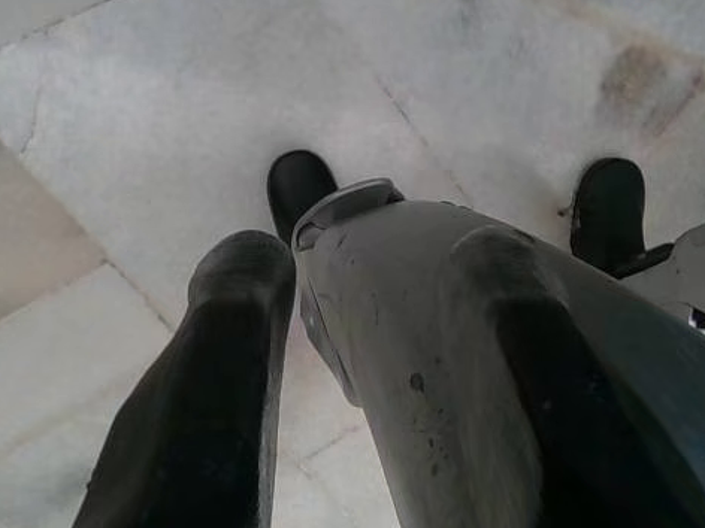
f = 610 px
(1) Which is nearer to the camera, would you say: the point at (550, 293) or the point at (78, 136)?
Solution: the point at (550, 293)
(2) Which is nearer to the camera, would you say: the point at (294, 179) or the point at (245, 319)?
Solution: the point at (245, 319)
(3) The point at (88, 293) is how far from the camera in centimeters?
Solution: roughly 58.3 centimeters
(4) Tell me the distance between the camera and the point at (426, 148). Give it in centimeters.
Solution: roughly 60.7 centimeters
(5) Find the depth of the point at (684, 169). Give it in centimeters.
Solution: roughly 64.4 centimeters
